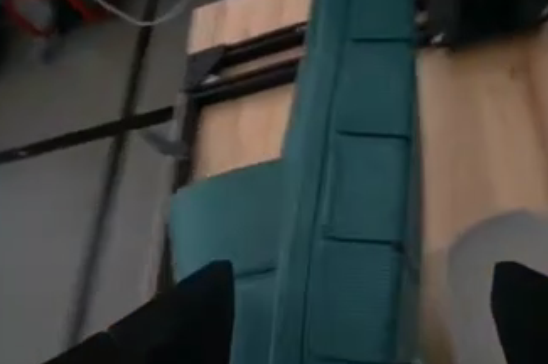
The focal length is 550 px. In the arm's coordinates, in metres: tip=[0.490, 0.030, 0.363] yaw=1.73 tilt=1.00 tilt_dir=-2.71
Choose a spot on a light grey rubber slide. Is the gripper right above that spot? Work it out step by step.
Light grey rubber slide: pixel (523, 238)
Spot straight below the gripper: (377, 304)
Offset right in the image ≈ 0.033 m
Offset up in the image ≈ 0.099 m
Image right, in the arm's axes = (cos(yaw), sin(yaw)) = (cos(1.73), sin(1.73)) = (-0.159, 0.987)
Image up, in the arm's axes = (-sin(yaw), cos(yaw)) = (-0.987, -0.159)
Move = offset right * image right + offset up * image up = 0.033 * (-0.159, 0.987) + 0.099 * (-0.987, -0.159) = (-0.103, 0.017) m
Goal = tip + move = (0.490, 0.030) + (-0.103, 0.017) = (0.387, 0.047) m
Length of the move = sqrt((-0.103)^2 + 0.017^2) = 0.104 m
Lined up (within 0.02 m)? 0.104 >= 0.02, so no
